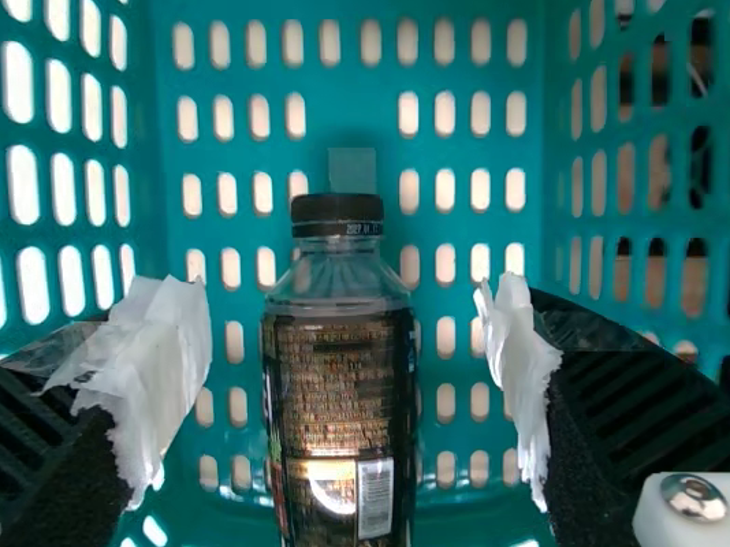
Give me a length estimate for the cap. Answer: approximately 3.9 cm
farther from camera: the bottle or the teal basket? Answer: the teal basket
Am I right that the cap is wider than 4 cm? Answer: no
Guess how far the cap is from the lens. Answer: approximately 21.9 cm
